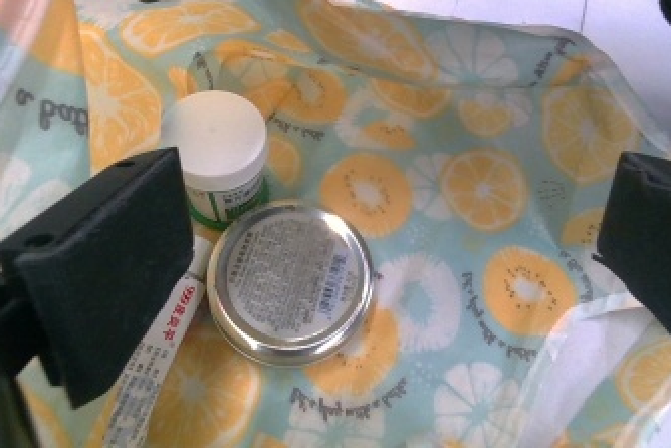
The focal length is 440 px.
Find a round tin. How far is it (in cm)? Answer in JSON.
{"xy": [292, 280], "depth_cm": 18.1}
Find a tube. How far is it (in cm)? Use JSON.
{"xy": [155, 360], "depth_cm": 16.9}
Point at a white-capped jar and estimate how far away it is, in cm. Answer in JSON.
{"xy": [213, 157], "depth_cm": 17.2}
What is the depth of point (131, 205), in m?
0.073
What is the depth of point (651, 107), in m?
0.303
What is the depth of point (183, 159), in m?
0.170
